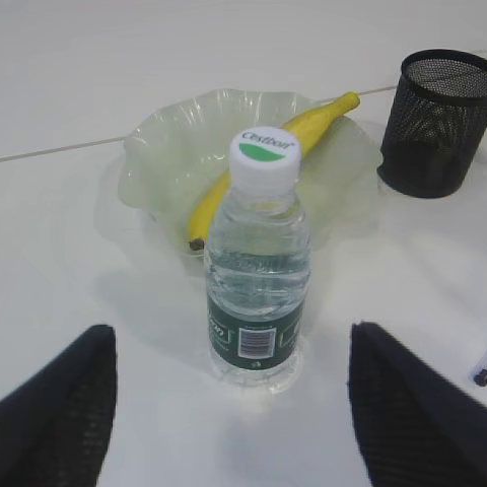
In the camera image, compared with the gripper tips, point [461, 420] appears lower.
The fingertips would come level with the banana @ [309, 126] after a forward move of 34.0 cm.
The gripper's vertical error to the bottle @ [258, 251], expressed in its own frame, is 2.6 cm down.
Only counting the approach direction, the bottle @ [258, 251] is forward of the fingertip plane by 12.3 cm.
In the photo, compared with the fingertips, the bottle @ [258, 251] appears higher.
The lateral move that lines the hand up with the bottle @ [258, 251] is 1.4 cm to the right.
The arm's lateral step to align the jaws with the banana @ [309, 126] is 7.1 cm to the right.
